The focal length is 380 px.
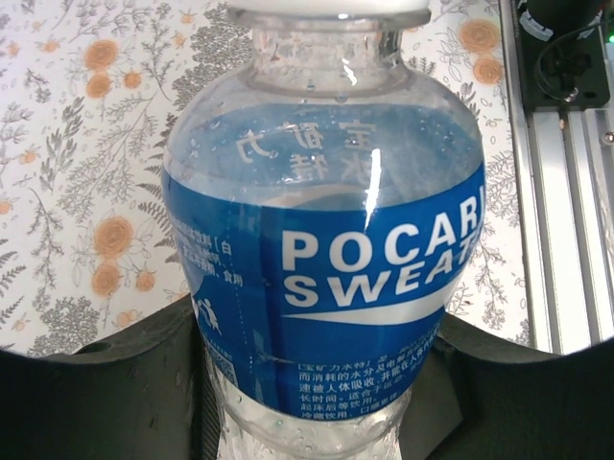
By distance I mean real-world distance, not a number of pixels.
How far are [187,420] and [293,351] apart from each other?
0.047 metres

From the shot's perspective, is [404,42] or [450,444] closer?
[450,444]

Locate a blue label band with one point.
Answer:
[326, 249]

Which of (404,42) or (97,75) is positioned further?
(97,75)

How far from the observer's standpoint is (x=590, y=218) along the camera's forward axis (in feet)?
1.033

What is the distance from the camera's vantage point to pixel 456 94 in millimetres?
356

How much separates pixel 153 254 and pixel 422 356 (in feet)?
1.052

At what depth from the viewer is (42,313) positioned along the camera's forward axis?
1.143 ft

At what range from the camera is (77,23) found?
43.4 cm

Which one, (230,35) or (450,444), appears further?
(230,35)

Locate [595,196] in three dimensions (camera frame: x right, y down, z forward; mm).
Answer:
(250, -29, 319)

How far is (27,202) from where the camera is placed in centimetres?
38.1

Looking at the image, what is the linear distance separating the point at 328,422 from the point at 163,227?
1.042 ft

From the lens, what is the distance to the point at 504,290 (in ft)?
1.010

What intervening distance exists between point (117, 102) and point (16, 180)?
133 millimetres

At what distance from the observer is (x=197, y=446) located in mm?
97

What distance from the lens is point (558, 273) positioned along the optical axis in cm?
30.7

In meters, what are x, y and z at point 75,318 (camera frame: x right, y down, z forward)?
(-0.210, 0.081, 0.343)
